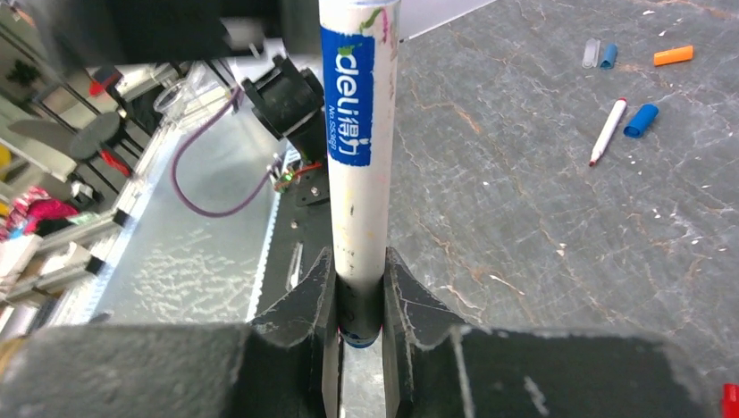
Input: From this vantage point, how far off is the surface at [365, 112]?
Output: 7.7 centimeters.
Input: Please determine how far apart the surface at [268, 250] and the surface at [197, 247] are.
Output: 15.1 centimeters
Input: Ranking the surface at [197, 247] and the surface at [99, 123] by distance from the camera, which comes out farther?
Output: the surface at [99, 123]
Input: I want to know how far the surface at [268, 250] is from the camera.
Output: Close to 50.1 centimeters.
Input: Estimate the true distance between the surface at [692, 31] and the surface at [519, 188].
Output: About 25.0 centimeters apart.
